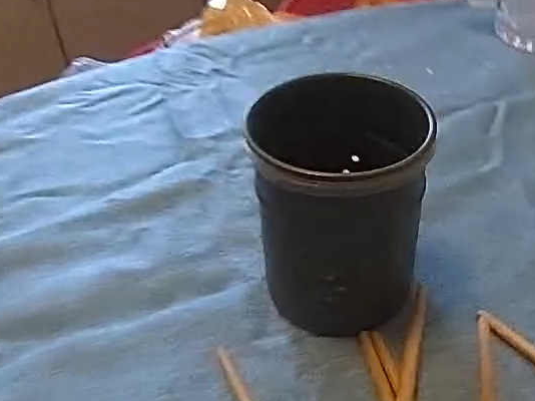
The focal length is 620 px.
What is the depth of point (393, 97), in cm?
26.9
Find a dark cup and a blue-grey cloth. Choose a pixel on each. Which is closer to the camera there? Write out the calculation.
Dark cup: at (339, 149), depth ≈ 29.1 cm
Blue-grey cloth: at (49, 263), depth ≈ 35.1 cm
Depths: 29.1 < 35.1
Closer to the camera: dark cup
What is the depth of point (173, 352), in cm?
29.7
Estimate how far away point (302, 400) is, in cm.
27.3
